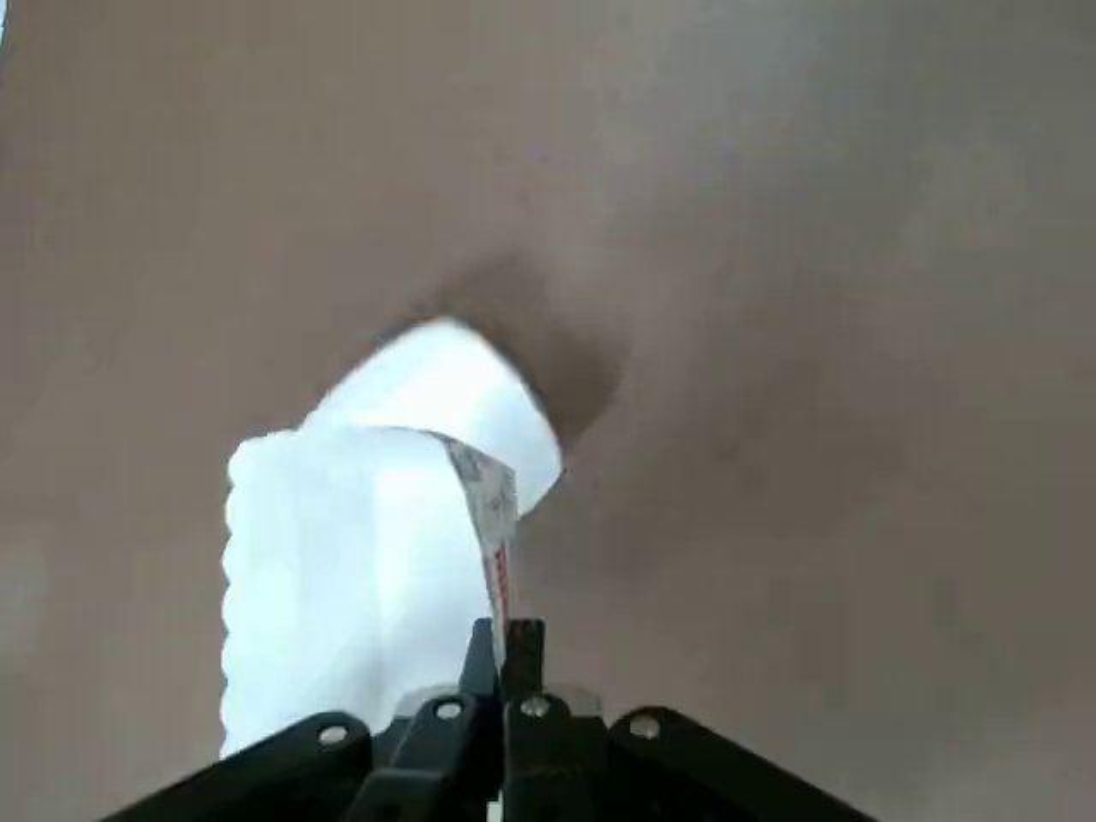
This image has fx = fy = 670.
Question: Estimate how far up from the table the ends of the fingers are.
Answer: The drop is 8.2 in.

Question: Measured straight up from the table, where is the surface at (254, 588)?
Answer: Its height is 7.4 in.

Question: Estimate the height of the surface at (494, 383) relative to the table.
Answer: It's 1.6 in up.

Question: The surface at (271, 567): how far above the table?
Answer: Its height is 7.2 in.

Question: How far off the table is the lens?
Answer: It's 13.0 in up.

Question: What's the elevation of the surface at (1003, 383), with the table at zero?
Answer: Its height is 0.0 in.

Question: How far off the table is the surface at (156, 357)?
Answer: Its height is 0.0 in.

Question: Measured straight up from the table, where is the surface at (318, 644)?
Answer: It's 7.5 in up.

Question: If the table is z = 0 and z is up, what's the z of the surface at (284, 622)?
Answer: It's 7.4 in up.

